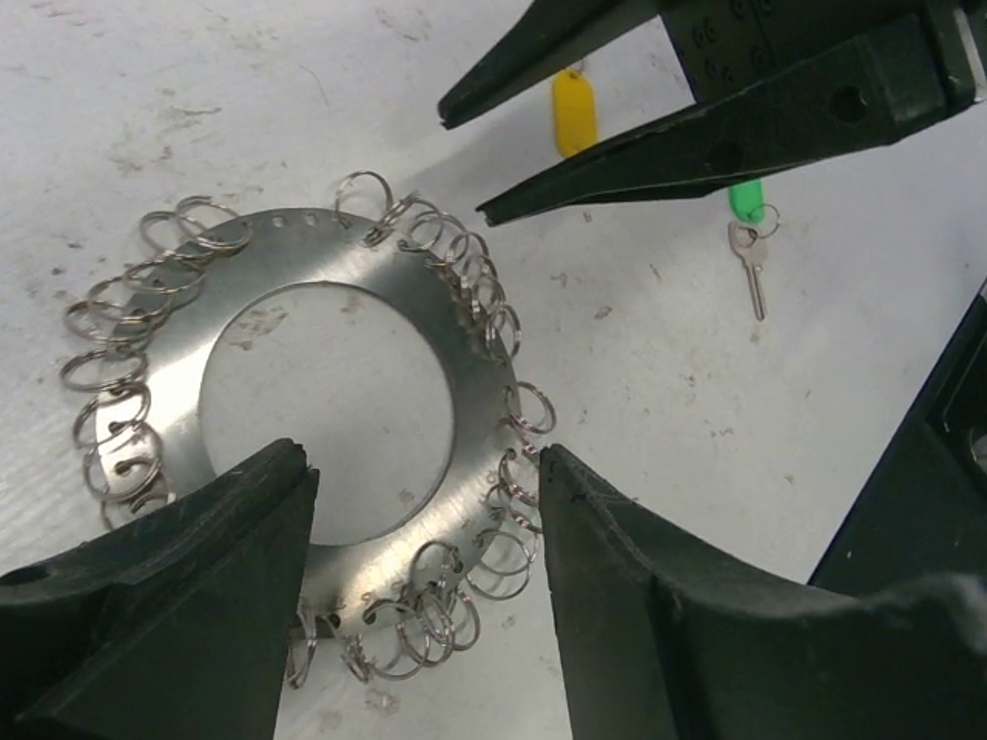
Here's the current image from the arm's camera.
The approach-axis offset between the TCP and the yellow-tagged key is twenty-two centimetres.
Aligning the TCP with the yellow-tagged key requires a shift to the right.
